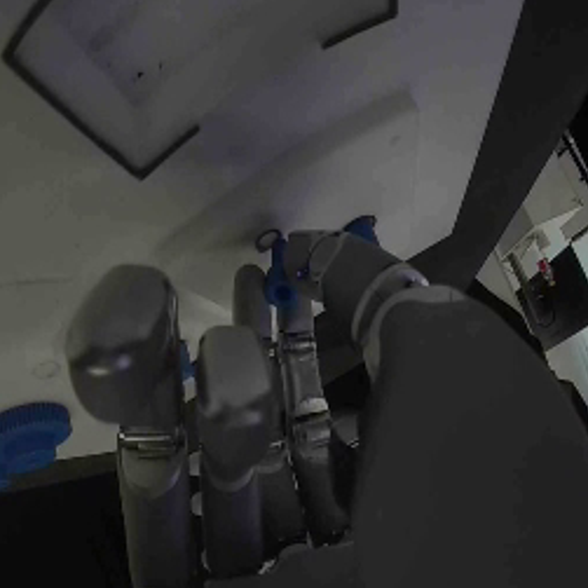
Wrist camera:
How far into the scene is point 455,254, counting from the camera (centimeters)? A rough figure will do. About 29cm.
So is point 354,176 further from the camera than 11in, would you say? No.
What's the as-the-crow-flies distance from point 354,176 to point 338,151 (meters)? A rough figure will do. About 0.02m.
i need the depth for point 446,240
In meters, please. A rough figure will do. About 0.25m.
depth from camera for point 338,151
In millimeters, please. About 112mm.
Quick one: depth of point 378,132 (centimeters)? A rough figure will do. About 11cm.
